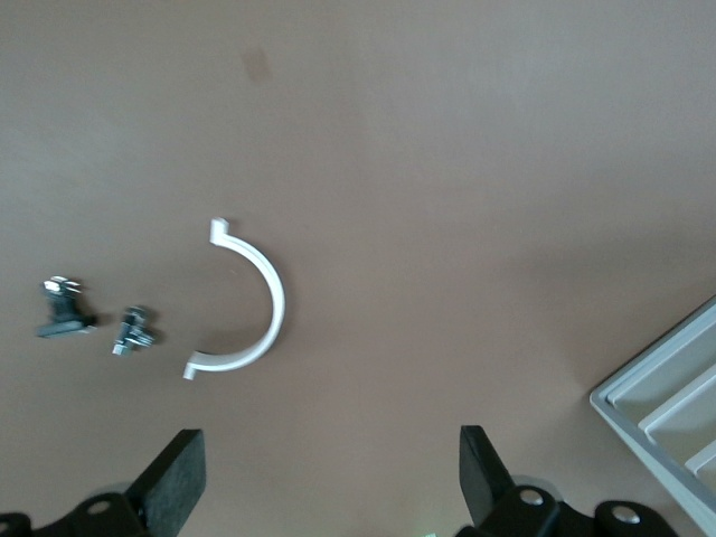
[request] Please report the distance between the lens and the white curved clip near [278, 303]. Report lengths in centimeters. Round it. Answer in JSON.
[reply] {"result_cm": 50}
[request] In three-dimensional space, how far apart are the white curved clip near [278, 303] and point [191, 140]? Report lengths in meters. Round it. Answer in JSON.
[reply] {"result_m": 0.20}
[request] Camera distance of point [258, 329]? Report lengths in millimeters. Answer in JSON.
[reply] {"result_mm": 520}
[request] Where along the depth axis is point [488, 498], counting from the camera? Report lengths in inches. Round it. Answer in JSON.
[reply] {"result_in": 5}
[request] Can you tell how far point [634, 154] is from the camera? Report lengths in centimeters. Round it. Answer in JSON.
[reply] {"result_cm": 49}
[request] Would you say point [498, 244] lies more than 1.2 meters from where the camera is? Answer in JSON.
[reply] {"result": false}
